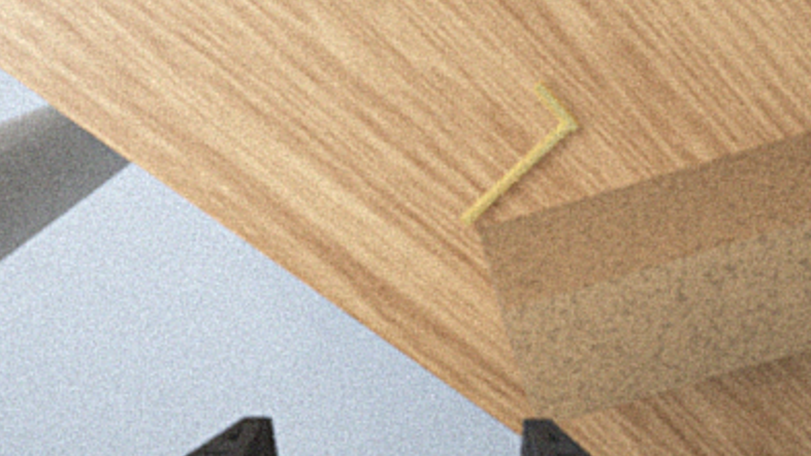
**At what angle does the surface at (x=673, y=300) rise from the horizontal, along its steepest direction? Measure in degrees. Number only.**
0

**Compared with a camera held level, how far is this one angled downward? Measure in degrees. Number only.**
71

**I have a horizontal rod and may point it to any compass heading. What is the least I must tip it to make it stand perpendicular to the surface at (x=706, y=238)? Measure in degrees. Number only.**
1

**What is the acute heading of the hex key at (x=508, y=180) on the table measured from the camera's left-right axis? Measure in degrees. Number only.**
45

